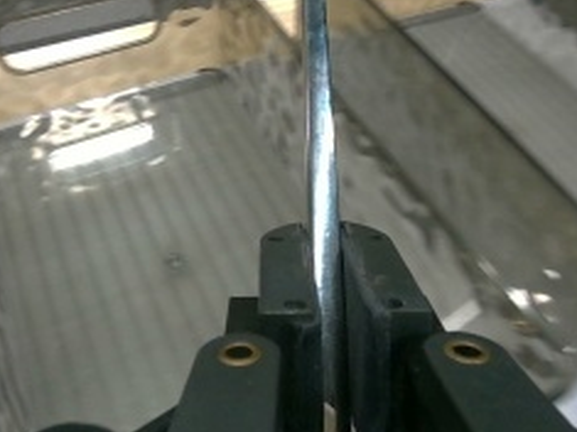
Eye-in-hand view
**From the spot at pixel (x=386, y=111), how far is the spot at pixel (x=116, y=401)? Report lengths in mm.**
183 millimeters

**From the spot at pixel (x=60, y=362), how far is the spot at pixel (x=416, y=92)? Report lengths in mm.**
192 millimeters

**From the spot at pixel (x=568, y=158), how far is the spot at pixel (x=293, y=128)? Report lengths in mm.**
161 millimeters

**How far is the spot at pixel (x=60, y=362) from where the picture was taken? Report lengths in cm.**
21.2 centimeters

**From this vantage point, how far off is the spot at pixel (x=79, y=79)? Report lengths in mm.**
301 millimeters

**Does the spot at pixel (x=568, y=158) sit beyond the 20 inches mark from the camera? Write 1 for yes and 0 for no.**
0

